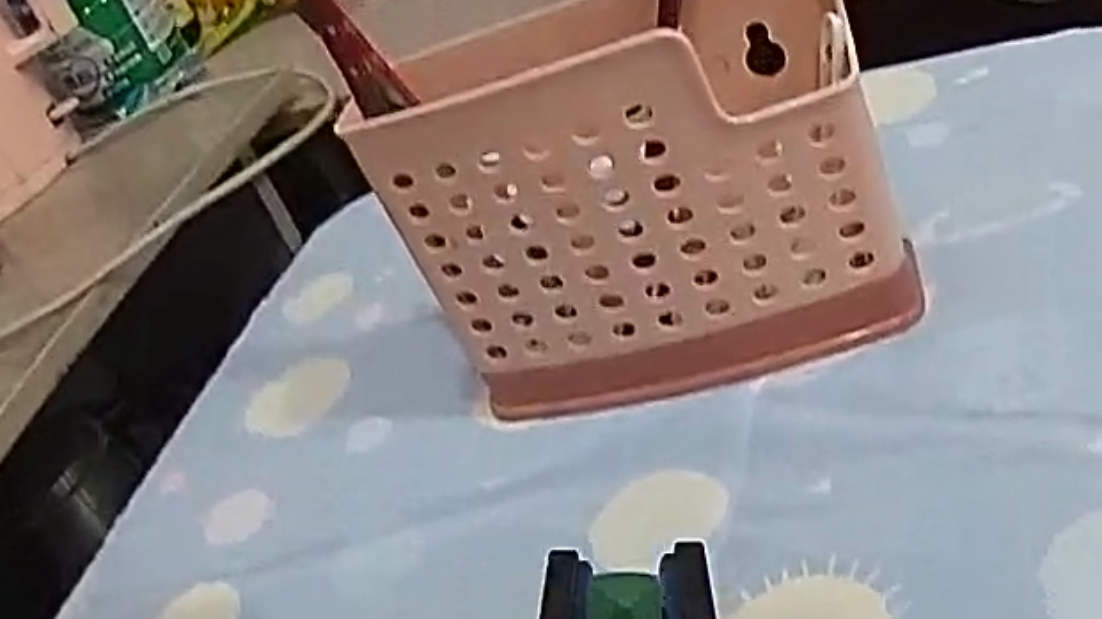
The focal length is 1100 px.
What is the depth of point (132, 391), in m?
0.77
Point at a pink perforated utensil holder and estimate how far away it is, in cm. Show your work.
Position in the image: (625, 208)
Edge pixels: (417, 264), (872, 120)
Size in pixels = √((872 − 417)² + (264 − 120)²) = 477 px
Actual size ≈ 18.0 cm
Depth = focal length × actual size ÷ size in pixels = 1100 × 18.0 ÷ 477 = 41.5 cm
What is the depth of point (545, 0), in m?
0.77
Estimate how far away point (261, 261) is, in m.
0.84
